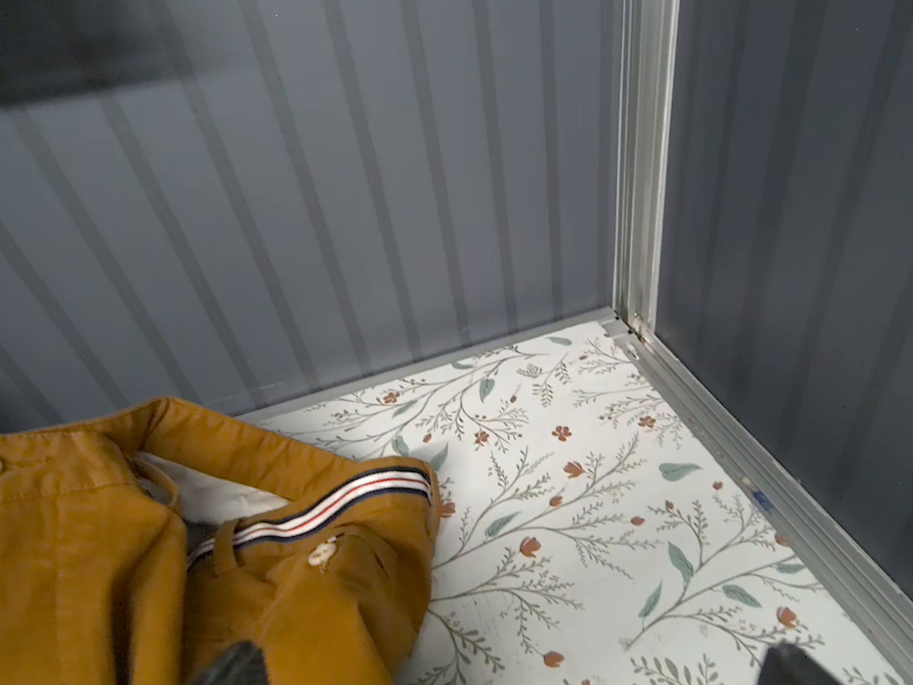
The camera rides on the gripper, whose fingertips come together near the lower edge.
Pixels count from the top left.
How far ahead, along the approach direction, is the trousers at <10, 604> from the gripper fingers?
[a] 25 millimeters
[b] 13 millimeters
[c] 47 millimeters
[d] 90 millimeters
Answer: [d]
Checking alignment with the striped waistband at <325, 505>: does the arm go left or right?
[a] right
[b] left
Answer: [b]
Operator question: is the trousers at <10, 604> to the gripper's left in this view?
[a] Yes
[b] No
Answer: [a]
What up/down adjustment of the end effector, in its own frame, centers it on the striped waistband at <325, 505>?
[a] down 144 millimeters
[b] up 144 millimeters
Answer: [a]
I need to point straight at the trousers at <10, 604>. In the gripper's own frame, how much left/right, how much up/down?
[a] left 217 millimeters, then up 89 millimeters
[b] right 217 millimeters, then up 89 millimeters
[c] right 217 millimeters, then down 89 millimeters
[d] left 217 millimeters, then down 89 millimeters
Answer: [d]
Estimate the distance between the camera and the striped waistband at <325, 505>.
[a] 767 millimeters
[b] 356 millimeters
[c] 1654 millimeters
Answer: [b]
